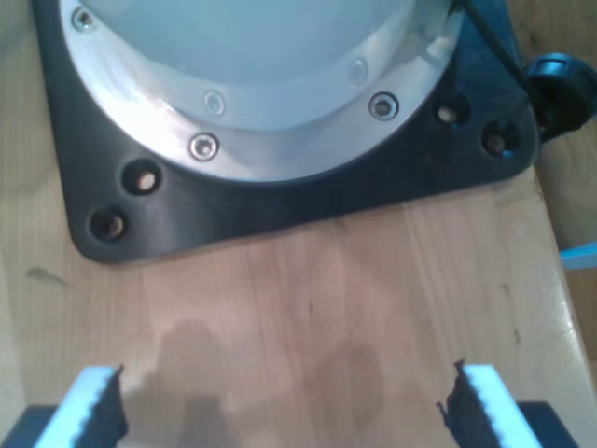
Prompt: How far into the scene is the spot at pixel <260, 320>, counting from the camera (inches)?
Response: 6.8

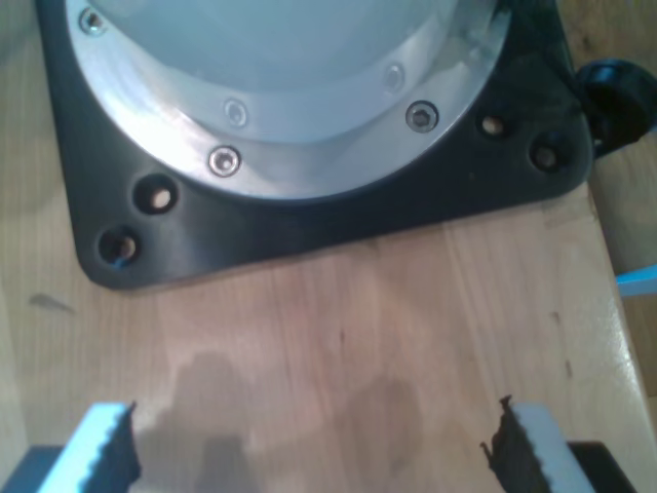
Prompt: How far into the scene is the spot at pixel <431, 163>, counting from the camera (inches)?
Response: 6.3

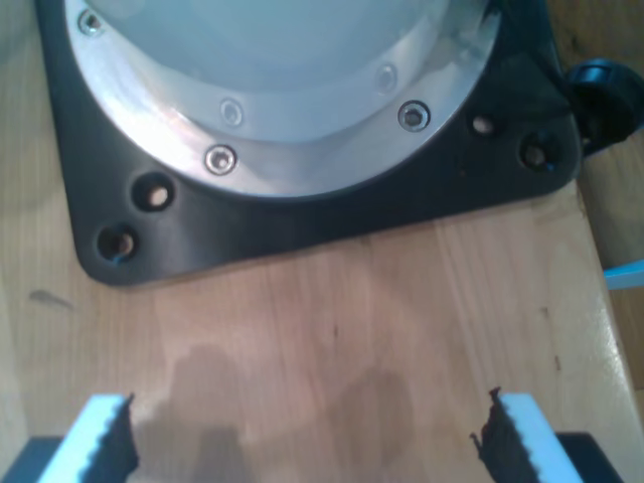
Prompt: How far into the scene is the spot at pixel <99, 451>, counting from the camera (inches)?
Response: 4.3

